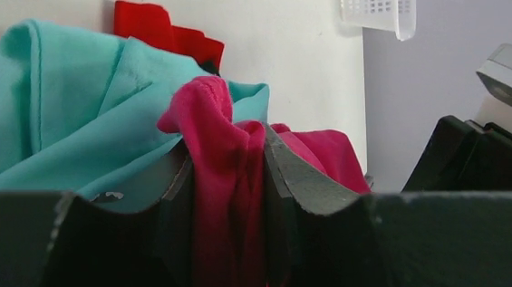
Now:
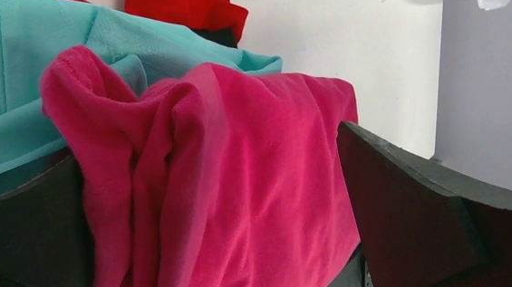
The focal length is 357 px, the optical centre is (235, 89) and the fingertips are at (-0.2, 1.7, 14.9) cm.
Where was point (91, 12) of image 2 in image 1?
[118, 44]
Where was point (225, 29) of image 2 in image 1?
[207, 61]
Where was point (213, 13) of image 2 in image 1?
[193, 46]
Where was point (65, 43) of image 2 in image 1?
[97, 76]
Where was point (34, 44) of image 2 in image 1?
[70, 77]
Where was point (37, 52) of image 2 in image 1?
[72, 84]
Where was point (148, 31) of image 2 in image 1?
[167, 61]
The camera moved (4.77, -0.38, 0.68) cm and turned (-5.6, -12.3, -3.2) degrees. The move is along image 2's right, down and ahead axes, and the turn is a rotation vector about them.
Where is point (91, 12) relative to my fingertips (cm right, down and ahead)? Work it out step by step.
Same point in image 1: (118, 44)
Lens distortion: small
With the camera's turn undone = (118, 44) rotated by (5.6, 12.3, 3.2) degrees = (201, 6)
Shift in x = 201 - 91 = 110 px
Pixels from centre = 201 - 235 = -34 px
Depth = (focal length × move right - pixels from centre × move ahead) / shift = (357 × 4.77 - (-34) × 0.68) / 110 = (1702.89 - (-23.12)) / 110 = 1726.01 / 110 = 15.7 cm
Right of the camera = (x - centre x) × depth / focal length = (91 - 235) × 15.7 / 357 = -6.3 cm
Down from the camera = (y - centre y) × depth / focal length = (12 - 89) × 15.7 / 357 = -3.4 cm
Offset = (right, down, depth) - fingertips = (-6.3, -3.4, 15.7) - (-0.2, 1.7, 14.9) = (-6.1, -5.1, 0.8) cm
Is that point where the fingertips would close? no
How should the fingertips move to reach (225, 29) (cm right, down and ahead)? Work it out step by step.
Same point in image 1: (207, 61)
Lens distortion: small
With the camera's turn undone = (207, 61) rotated by (5.6, 12.3, 3.2) degrees = (287, 26)
Shift in x = 287 - 225 = 62 px
Pixels from centre = 287 - 235 = 52 px
Depth = (focal length × move right - pixels from centre × move ahead) / shift = (357 × 4.77 - 52 × 0.68) / 62 = (1702.89 - 35.36) / 62 = 1667.53 / 62 = 26.9 cm
Right of the camera = (x - centre x) × depth / focal length = (225 - 235) × 26.9 / 357 = -0.8 cm
Down from the camera = (y - centre y) × depth / focal length = (29 - 89) × 26.9 / 357 = -4.5 cm
Offset = (right, down, depth) - fingertips = (-0.8, -4.5, 26.9) - (-0.2, 1.7, 14.9) = (-0.6, -6.2, 12.0) cm
Is that point where the fingertips would close? no
